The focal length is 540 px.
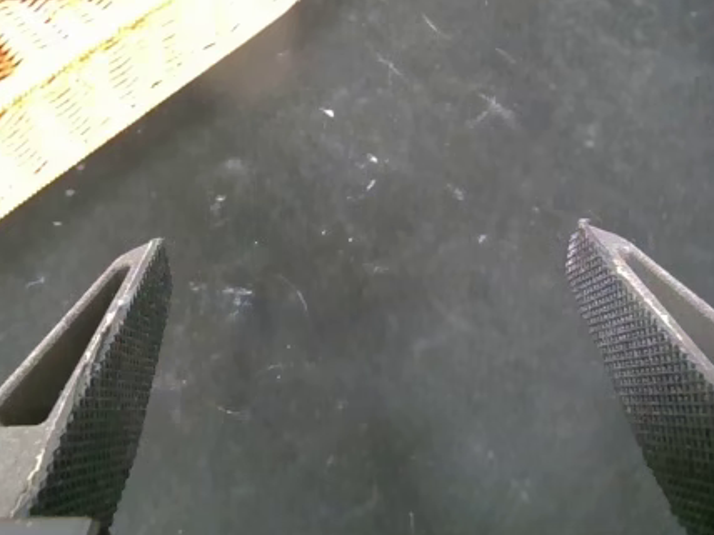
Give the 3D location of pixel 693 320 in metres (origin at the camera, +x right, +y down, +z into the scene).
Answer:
(0.056, 0.009, 0.092)

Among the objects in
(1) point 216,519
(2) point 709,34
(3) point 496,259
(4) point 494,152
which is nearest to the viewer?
(1) point 216,519

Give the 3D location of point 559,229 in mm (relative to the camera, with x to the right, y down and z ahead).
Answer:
(108, -21, 295)

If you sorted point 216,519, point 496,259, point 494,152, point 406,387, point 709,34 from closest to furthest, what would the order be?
point 216,519
point 406,387
point 496,259
point 494,152
point 709,34

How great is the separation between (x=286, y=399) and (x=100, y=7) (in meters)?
0.249

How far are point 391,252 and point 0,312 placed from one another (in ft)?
0.634

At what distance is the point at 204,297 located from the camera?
261mm

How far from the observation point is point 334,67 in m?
0.315

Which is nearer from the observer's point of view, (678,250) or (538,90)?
(678,250)

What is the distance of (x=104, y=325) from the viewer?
3.49 inches

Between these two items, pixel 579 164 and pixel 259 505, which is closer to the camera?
pixel 259 505

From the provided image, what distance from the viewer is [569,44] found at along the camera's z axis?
0.340 m

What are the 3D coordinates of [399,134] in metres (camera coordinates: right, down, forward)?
(0.023, -0.075, 0.304)

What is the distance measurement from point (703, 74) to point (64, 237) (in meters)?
0.386

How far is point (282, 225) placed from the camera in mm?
278

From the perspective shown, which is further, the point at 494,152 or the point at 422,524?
the point at 494,152

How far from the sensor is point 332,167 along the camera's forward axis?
11.51 inches

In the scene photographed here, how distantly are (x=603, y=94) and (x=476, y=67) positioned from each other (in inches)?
3.06

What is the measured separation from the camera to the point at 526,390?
262 mm

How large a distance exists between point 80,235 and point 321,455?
162mm

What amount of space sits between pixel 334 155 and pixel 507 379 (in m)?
0.146

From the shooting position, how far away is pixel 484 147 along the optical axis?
0.308m

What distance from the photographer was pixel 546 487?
248mm
